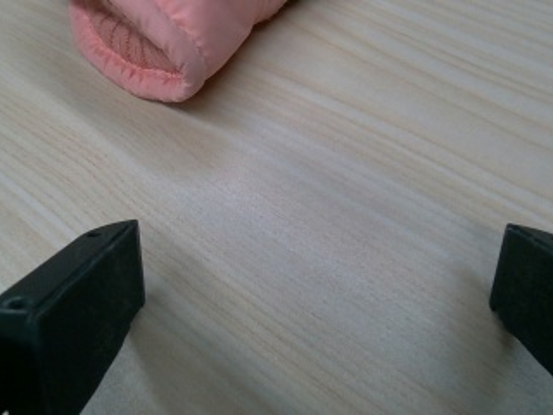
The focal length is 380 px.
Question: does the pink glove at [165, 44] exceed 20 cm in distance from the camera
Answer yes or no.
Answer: no

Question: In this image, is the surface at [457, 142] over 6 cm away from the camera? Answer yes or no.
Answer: yes

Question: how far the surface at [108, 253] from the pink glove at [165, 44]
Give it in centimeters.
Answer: 6.7

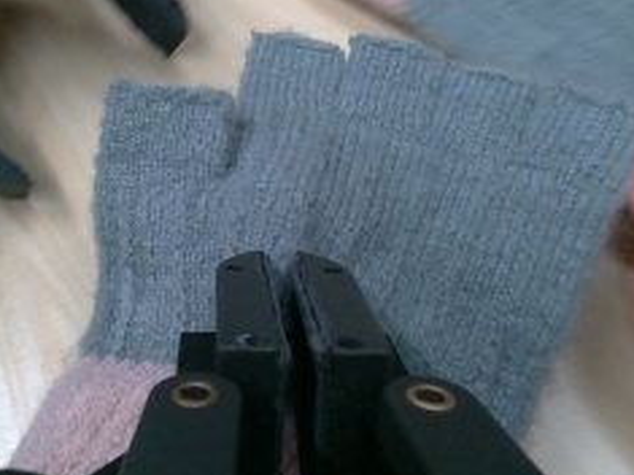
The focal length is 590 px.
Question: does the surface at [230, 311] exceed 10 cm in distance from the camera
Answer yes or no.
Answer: no

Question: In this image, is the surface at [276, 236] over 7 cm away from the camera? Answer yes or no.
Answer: yes

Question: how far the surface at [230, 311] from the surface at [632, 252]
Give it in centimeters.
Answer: 12.7

